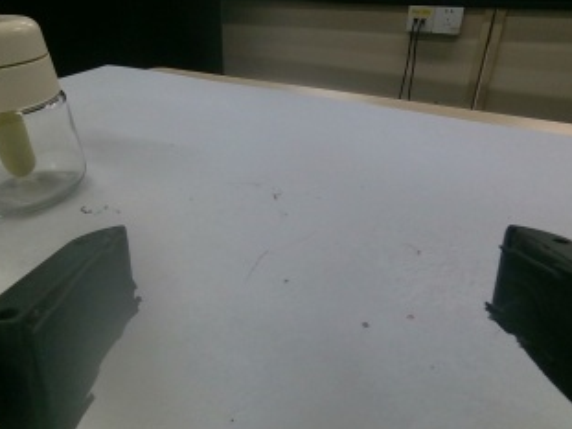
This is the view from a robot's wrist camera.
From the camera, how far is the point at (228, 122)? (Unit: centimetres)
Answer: 41 centimetres
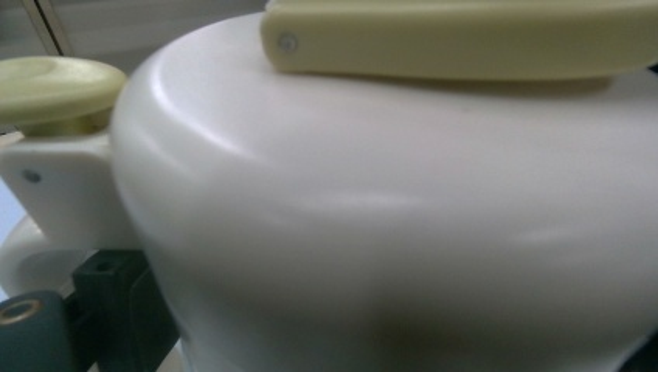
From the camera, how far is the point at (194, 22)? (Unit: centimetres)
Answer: 130 centimetres
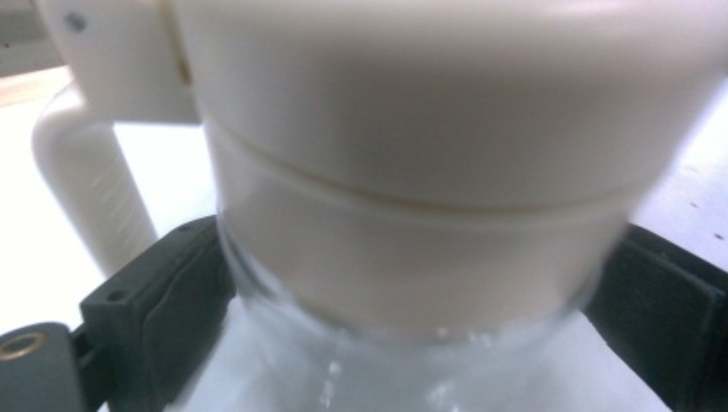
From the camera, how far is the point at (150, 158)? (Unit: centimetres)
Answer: 19 centimetres
